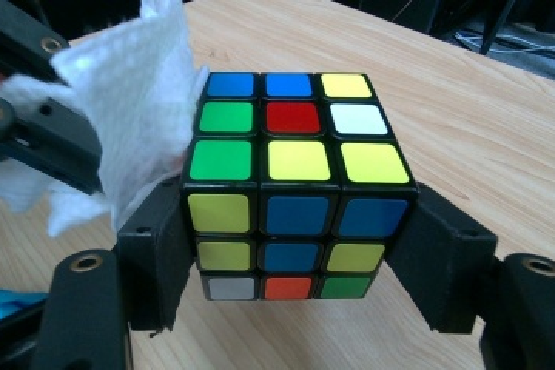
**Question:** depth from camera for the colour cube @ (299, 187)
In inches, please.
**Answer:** 2.8 in

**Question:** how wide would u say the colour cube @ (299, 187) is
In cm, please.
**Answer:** 5.0 cm

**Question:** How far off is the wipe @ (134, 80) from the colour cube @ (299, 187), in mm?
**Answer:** 49 mm

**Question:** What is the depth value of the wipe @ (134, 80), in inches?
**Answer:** 3.2 in

